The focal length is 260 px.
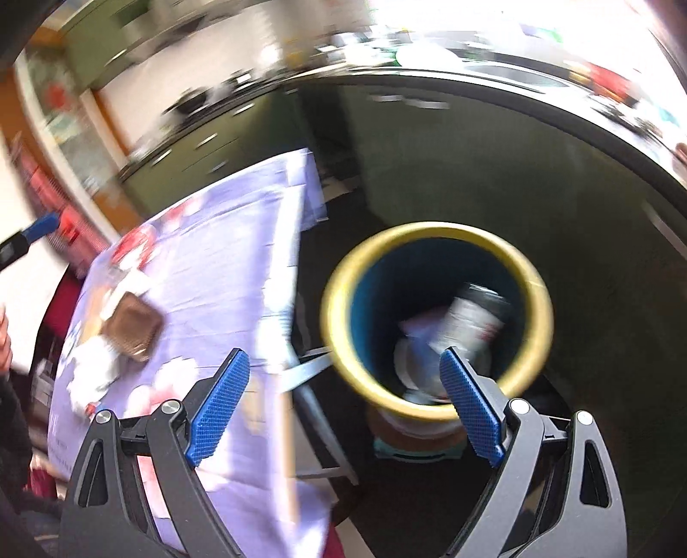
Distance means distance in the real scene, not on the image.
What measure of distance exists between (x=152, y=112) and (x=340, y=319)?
2363 mm

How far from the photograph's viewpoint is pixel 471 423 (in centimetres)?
7.7

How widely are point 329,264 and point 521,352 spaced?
1.082m

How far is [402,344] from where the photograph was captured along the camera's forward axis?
386 mm

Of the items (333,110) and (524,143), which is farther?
(333,110)

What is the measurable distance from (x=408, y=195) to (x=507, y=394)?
2.814ft

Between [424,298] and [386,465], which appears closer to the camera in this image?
[424,298]

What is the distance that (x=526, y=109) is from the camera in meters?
0.300

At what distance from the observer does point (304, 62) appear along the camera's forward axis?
5.134 feet

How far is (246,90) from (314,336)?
5.825ft

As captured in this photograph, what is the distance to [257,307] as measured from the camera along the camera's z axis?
24.4 cm

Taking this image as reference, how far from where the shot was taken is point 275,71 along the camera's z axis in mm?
1541

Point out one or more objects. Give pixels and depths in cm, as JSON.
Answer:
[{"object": "pale purple box", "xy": [419, 329], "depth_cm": 33.7}, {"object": "bottle", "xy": [475, 322], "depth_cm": 26.8}, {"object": "bin", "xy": [430, 232], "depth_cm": 31.5}]

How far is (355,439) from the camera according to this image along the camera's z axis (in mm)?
751

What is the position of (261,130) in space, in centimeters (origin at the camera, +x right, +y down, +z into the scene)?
(-55.8, -106.7, 156.7)

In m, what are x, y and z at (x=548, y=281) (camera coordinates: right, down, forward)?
(0.484, -0.004, 0.476)

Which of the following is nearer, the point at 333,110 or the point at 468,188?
the point at 468,188

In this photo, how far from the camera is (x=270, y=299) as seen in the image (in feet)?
0.788
